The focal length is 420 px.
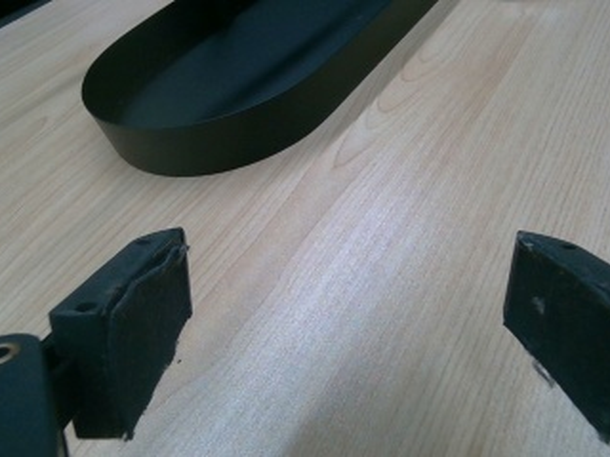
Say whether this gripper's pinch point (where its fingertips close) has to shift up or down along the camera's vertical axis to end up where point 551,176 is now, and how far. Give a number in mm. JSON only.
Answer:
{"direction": "up", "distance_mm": 29}

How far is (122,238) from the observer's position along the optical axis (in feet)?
0.637

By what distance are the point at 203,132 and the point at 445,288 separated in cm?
12.7

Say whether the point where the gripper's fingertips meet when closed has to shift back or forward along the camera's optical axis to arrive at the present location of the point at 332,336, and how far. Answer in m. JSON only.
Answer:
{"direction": "forward", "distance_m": 0.029}

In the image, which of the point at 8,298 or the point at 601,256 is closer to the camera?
the point at 601,256

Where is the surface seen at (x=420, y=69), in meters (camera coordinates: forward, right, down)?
(0.234, 0.066, -0.090)

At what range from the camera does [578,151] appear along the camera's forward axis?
0.565 ft

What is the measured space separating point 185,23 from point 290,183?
183 millimetres

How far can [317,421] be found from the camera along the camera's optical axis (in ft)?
0.411

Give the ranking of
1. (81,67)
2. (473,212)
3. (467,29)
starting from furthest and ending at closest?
(81,67), (467,29), (473,212)

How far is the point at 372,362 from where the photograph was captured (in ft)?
0.437

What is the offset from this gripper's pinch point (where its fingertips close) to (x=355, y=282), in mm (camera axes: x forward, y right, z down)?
(40, 9, 13)

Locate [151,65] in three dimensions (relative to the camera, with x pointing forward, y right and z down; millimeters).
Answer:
(284, -105, -112)

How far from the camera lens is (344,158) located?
7.82 inches

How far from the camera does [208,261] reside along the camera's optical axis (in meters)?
0.174

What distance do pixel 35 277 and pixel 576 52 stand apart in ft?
0.957

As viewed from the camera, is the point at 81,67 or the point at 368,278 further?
the point at 81,67

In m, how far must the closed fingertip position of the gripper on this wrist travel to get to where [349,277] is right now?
0.044

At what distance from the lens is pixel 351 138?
0.680ft

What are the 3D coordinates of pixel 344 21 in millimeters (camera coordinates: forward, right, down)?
(290, 28, -146)

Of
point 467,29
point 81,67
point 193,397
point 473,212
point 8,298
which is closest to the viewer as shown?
point 193,397

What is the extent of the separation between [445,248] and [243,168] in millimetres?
107

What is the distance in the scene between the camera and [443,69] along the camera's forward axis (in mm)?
230

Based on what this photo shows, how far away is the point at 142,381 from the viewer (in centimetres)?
7.5

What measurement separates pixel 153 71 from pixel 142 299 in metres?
0.254

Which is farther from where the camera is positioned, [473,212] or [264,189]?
[264,189]

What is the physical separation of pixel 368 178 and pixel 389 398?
97 millimetres
